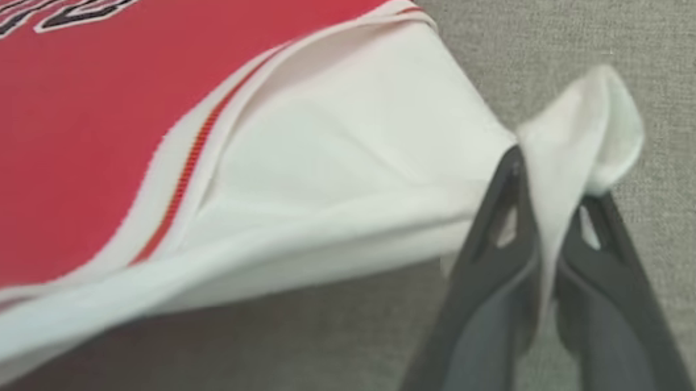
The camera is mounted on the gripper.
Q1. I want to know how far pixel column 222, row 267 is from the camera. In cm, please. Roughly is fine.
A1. The camera is 15 centimeters from pixel column 222, row 267.

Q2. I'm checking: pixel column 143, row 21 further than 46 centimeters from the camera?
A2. no

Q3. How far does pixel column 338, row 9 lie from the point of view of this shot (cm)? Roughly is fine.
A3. 21 centimeters from the camera.

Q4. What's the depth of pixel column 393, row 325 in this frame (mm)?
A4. Its depth is about 161 millimeters.

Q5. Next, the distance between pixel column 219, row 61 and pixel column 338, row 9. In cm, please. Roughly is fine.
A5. Best guess: 4 centimeters.

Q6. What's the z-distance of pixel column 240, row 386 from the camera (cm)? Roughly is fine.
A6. I'd estimate 17 centimeters.

